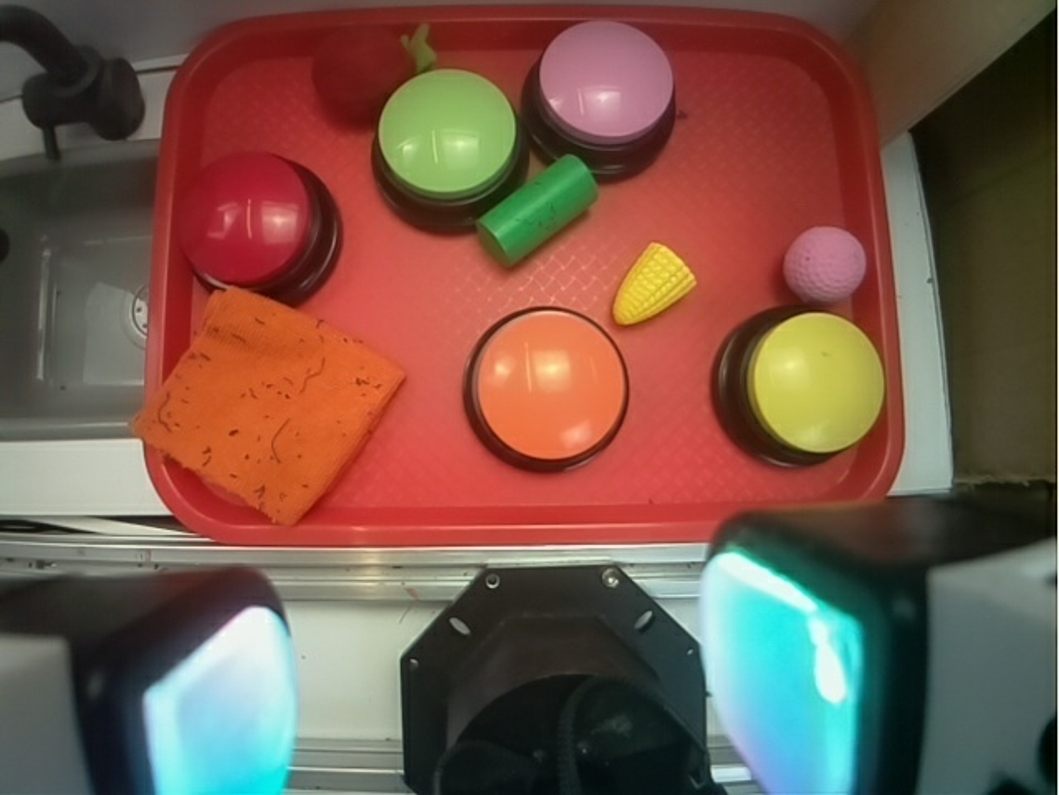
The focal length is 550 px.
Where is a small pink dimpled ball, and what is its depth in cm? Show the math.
Pixel: (826, 264)
Opposite edges: (783, 266), (866, 266)
Span in pixels = 866 - 783 = 83 px
Actual span ≈ 4.2 cm
Distance = focal length * actual span / span in pixels = 550 * 4.2 / 83 = 27.8 cm
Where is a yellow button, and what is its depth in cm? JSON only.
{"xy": [811, 383], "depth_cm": 26.8}
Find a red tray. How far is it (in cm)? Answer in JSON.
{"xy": [416, 499], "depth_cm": 30.7}
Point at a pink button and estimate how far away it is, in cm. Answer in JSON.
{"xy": [608, 81], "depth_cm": 27.6}
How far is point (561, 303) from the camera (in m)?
0.31
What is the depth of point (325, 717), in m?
0.31
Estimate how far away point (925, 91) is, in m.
0.26
